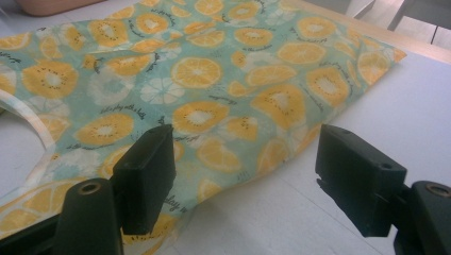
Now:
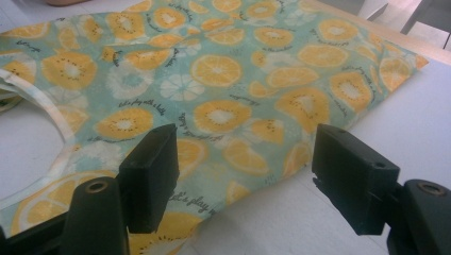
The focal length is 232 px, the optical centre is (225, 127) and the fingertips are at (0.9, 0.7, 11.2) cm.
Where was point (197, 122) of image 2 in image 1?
[176, 124]
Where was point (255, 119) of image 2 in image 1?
[231, 118]
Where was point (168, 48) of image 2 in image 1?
[149, 53]
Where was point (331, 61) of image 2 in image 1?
[309, 57]
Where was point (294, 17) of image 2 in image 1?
[274, 17]
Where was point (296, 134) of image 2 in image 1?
[270, 130]
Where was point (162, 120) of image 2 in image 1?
[142, 124]
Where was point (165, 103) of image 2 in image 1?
[145, 107]
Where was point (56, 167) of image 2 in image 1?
[34, 176]
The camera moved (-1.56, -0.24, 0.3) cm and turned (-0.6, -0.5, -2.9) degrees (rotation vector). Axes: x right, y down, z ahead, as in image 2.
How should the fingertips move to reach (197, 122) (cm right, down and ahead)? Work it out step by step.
In image 1: (176, 124)
Lens distortion: small
With the camera's turn undone = (176, 124) rotated by (0.6, 0.5, 2.9) degrees = (178, 119)
Parallax in x = 178 - 197 = -19 px
Pixels from centre = 178 - 225 = -47 px
Depth = (focal length * move right - pixels from centre * move ahead) / parallax = (232 * (-1.56) - (-47) * 0.3) / (-19) = (-361.92 - (-14.1)) / (-19) = -347.82 / (-19) = 18.3 cm
Right of the camera = (x - centre x) * depth / focal length = (197 - 225) * 18.3 / 232 = -2.2 cm
Down from the camera = (y - centre y) * depth / focal length = (122 - 127) * 18.3 / 232 = -0.4 cm
From the fingertips = (right, down, depth) - fingertips = (-2.2, -0.4, 18.3) - (0.9, 0.7, 11.2) = (-3.1, -1.1, 7.1) cm
Would the fingertips close on that exact spot? no
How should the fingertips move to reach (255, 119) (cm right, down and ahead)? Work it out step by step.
In image 1: (231, 118)
Lens distortion: small
With the camera's turn undone = (231, 118) rotated by (0.6, 0.5, 2.9) degrees = (234, 116)
Parallax in x = 234 - 255 = -21 px
Pixels from centre = 234 - 225 = 9 px
Depth = (focal length * move right - pixels from centre * move ahead) / parallax = (232 * (-1.56) - 9 * 0.3) / (-21) = (-361.92 - 2.7) / (-21) = -364.62 / (-21) = 17.4 cm
Right of the camera = (x - centre x) * depth / focal length = (255 - 225) * 17.4 / 232 = 2.2 cm
Down from the camera = (y - centre y) * depth / focal length = (119 - 127) * 17.4 / 232 = -0.6 cm
From the fingertips = (right, down, depth) - fingertips = (2.2, -0.6, 17.4) - (0.9, 0.7, 11.2) = (1.3, -1.3, 6.2) cm
Would the fingertips close on that exact spot? no
